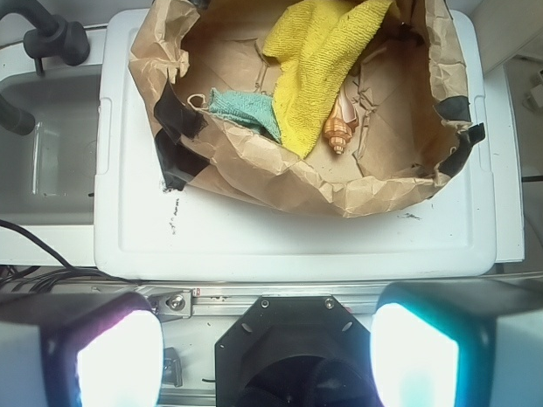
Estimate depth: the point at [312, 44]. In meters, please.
0.27 meters.
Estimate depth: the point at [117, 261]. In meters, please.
0.27 meters.
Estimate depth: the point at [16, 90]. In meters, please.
0.30 meters.
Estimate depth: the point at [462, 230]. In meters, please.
0.29 meters.
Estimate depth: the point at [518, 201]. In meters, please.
0.30 meters.
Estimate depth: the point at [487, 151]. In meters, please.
0.30 meters.
